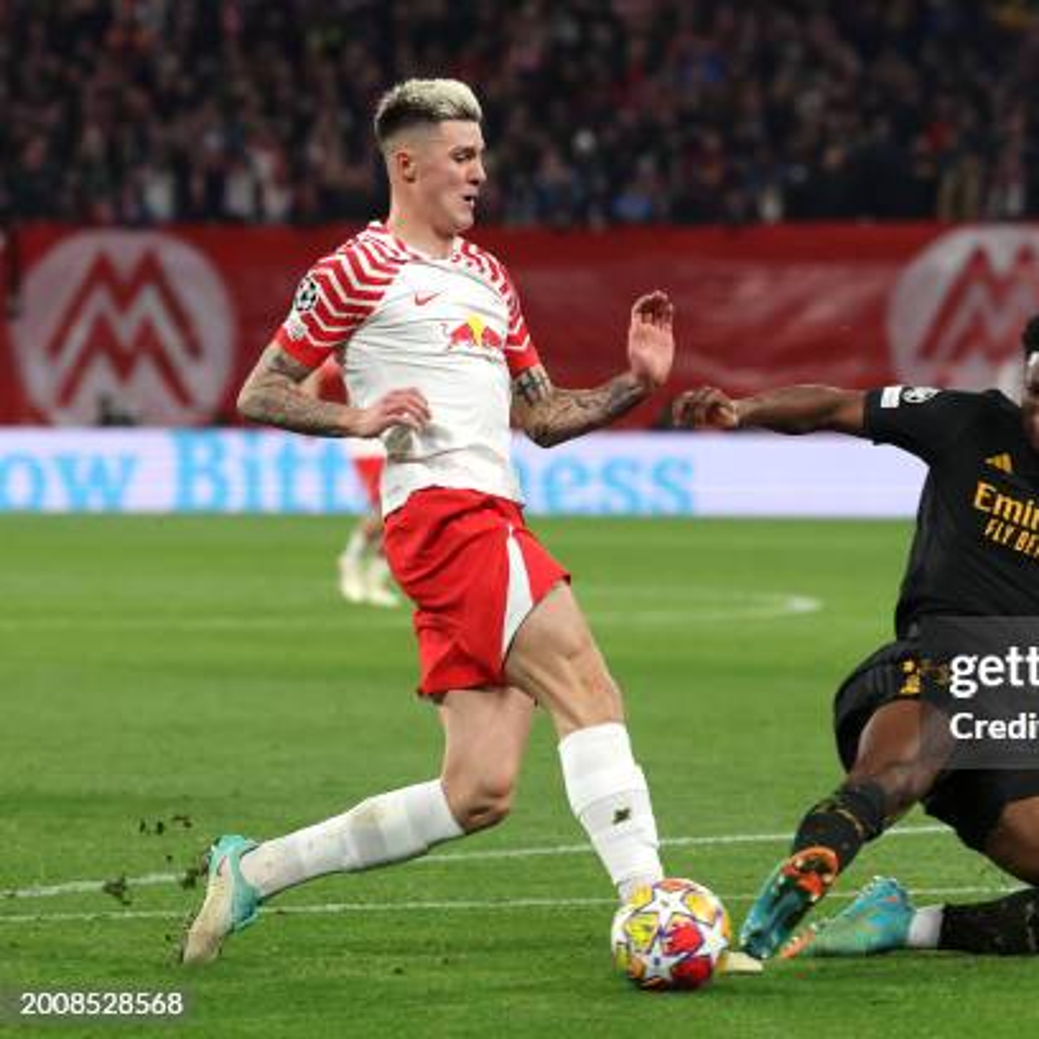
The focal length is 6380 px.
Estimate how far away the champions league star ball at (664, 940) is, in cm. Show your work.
Edges: (610, 931), (732, 931)
Physical span ≈ 28.0 cm
Span in pixels = 732 − 610 = 122 px
Distance = focal length × physical span ÷ span in pixels = 6380 × 28.0 ÷ 122 = 1464.3 cm
